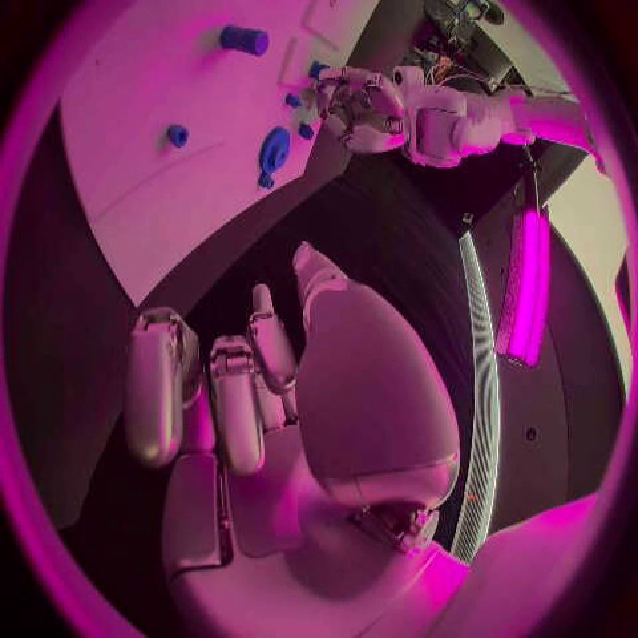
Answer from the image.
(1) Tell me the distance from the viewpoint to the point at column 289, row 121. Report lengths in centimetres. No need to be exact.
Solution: That's 21 centimetres.
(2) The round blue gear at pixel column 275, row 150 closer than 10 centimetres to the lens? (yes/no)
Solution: no
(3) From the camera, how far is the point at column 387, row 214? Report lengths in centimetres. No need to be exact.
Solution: 145 centimetres from the camera.
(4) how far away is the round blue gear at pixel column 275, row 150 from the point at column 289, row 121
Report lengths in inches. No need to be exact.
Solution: 2 inches or so.
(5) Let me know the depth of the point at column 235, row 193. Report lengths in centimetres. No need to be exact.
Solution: 22 centimetres or so.
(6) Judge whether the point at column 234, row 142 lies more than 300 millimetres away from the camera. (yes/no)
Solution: no
